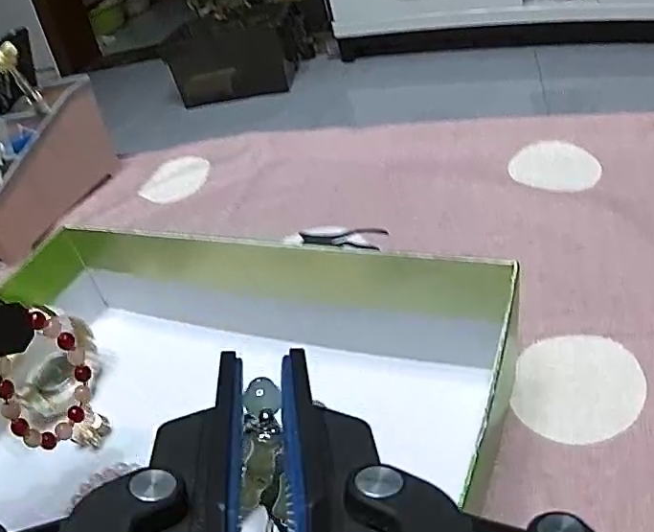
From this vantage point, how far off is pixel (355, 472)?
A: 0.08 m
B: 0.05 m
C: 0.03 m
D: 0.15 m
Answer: A
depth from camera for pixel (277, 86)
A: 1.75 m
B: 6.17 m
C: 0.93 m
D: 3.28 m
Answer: A
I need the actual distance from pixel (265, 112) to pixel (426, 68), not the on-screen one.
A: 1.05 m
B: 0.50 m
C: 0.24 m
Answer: B
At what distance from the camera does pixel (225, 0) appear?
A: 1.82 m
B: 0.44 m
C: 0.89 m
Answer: A
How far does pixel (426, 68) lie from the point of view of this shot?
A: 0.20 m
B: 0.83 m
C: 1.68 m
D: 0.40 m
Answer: C
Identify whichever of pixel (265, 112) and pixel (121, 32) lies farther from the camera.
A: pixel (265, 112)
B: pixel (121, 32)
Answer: B
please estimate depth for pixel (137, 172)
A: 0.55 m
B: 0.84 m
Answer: A
